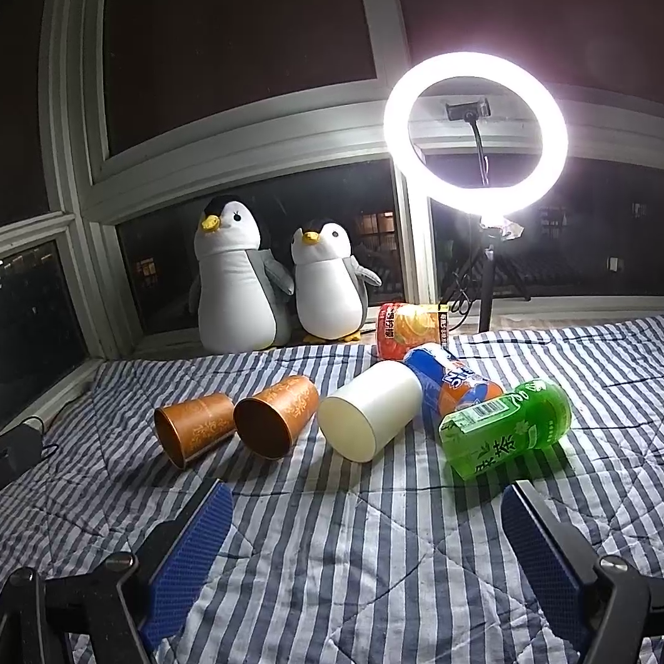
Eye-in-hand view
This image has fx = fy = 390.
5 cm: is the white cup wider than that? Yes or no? yes
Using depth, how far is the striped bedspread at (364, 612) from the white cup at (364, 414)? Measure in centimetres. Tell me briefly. Estimated: 17.0 cm.
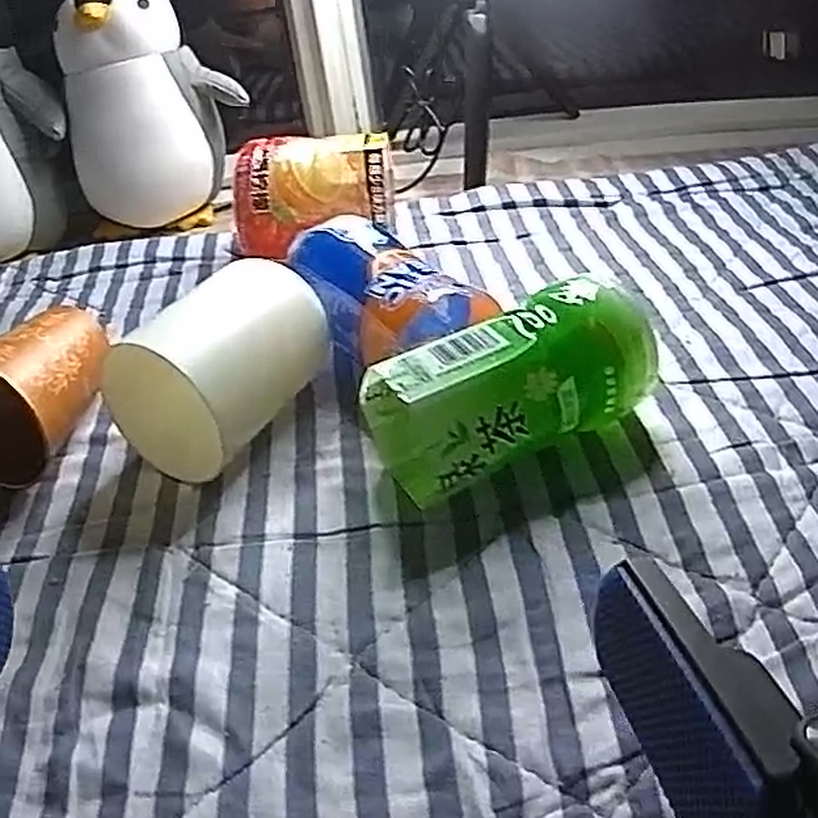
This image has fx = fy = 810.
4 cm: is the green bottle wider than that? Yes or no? yes
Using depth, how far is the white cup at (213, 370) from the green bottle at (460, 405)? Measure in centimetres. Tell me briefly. Estimated: 10.4 cm.
